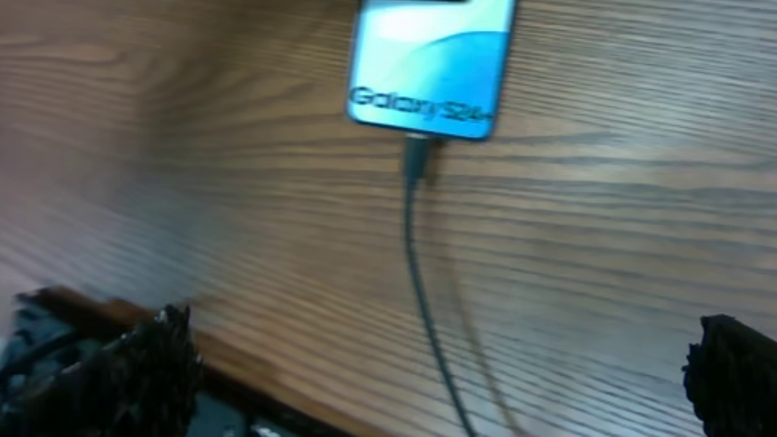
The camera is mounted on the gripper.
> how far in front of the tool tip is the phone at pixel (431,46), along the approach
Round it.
0.19 meters
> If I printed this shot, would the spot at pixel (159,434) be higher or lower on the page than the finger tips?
lower
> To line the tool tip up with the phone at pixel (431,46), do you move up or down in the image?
up
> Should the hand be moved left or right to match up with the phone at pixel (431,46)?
left
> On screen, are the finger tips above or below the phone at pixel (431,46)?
below
